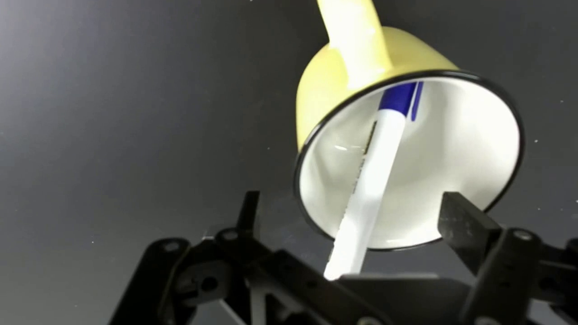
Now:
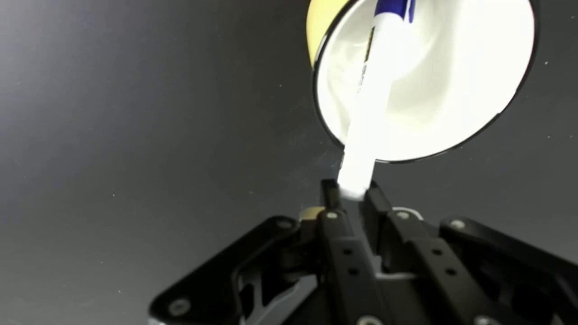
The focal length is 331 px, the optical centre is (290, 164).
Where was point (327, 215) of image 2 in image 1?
on the gripper
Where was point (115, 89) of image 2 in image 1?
[101, 143]
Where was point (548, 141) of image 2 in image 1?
[539, 213]
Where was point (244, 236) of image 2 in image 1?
on the gripper
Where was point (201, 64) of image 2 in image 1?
[190, 124]
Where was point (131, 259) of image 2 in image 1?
[107, 304]
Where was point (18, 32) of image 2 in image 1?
[5, 86]
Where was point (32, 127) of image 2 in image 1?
[13, 174]
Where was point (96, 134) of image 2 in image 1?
[79, 184]
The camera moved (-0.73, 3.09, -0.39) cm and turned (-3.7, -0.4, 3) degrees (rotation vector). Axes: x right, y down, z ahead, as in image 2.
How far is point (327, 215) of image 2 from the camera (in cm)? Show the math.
In image 1: it moves with the camera, so can't triangulate
Estimated depth ~ 12.7 cm
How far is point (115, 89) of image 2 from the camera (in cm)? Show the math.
In image 1: (101, 143)
Lens distortion: small
With the camera's turn undone = (101, 143) rotated by (3.7, 0.4, -3) degrees = (102, 131)
Parallax in y = 131 - 89 = 42 px
Pixels from centre = 131 - 164 = -33 px
Depth = (focal length * move down - pixels from centre * move ahead) / parallax = (331 * 3.09 - (-33) * (-0.39)) / 42 = (1022.79 - 12.87) / 42 = 1009.92 / 42 = 24.0 cm
